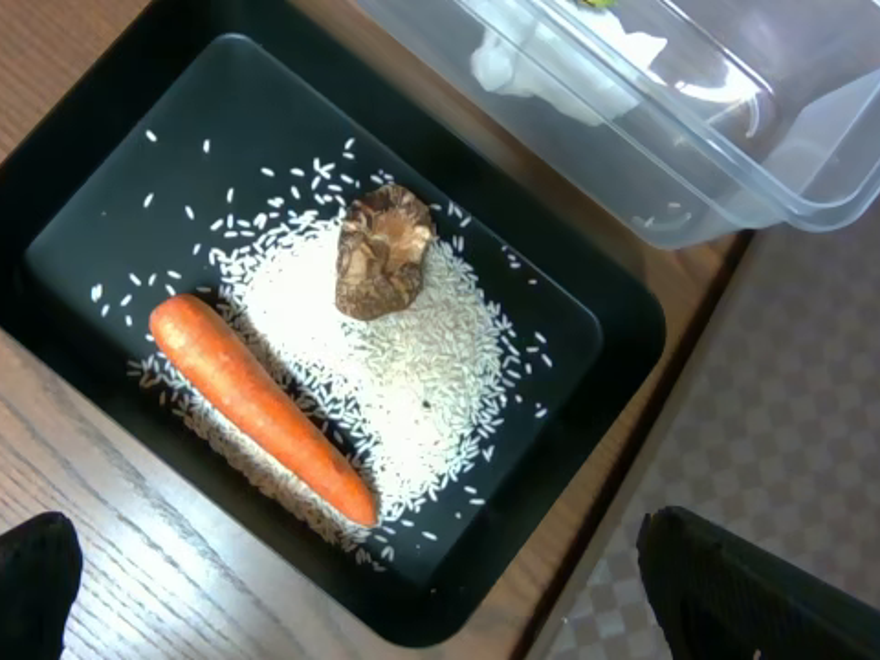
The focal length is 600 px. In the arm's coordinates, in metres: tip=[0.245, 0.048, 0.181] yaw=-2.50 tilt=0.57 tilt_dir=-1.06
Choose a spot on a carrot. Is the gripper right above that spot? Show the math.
Carrot: pixel (200, 345)
Spot straight below the gripper: (327, 447)
Error right in the picture ≈ -0.055 m
Error up in the picture ≈ 0.043 m
Picture right, in the arm's axes = (cos(yaw), sin(yaw)) = (cos(-2.50), sin(-2.50)) = (-0.801, -0.598)
Picture up, in the arm's axes = (-sin(yaw), cos(yaw)) = (0.598, -0.801)
Move = error right × picture right + error up × picture up = -0.055 × (-0.801, -0.598) + 0.043 × (0.598, -0.801) = (0.070, -0.002) m
Goal = tip + move = (0.245, 0.048) + (0.070, -0.002) = (0.315, 0.046) m
Length of the move = √(0.070² + (-0.002)²) = 0.070 m
Lined up (within 0.02 m)? 0.070 ≥ 0.02, so no
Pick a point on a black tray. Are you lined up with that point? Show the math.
Black tray: pixel (54, 231)
Spot straight below the gripper: (327, 447)
Error right in the picture ≈ -0.132 m
Error up in the picture ≈ 0.100 m
Picture right, in the arm's axes = (cos(yaw), sin(yaw)) = (cos(-2.50), sin(-2.50)) = (-0.801, -0.598)
Picture up, in the arm's axes = (-sin(yaw), cos(yaw)) = (0.598, -0.801)
Move = error right × picture right + error up × picture up = -0.132 × (-0.801, -0.598) + 0.100 × (0.598, -0.801) = (0.166, -0.001) m
Goal = tip + move = (0.245, 0.048) + (0.166, -0.001) = (0.411, 0.047) m
Length of the move = √(0.166² + (-0.001)²) = 0.166 m
Lined up (within 0.02 m)? 0.166 ≥ 0.02, so no
